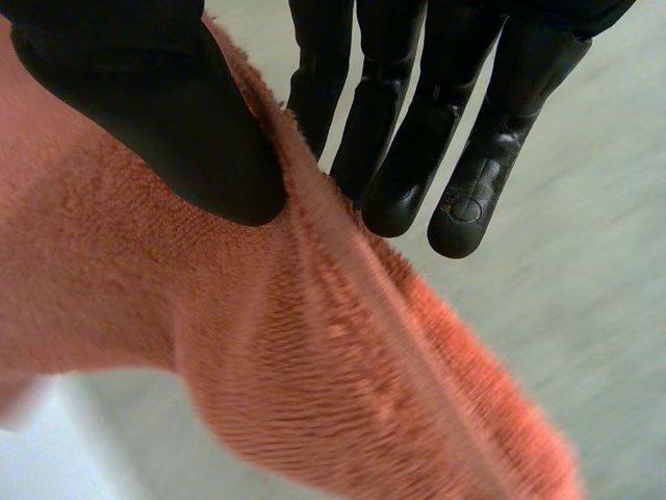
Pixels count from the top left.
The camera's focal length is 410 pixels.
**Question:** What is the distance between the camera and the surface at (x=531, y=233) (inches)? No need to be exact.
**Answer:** 21 inches

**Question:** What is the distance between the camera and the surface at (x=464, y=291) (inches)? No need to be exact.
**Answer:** 22 inches

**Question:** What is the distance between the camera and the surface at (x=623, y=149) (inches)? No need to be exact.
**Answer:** 21 inches

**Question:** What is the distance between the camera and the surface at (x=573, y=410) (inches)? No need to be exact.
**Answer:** 21 inches

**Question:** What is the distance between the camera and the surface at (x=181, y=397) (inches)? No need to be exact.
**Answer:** 23 inches

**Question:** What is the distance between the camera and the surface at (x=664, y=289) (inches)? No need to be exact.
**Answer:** 21 inches

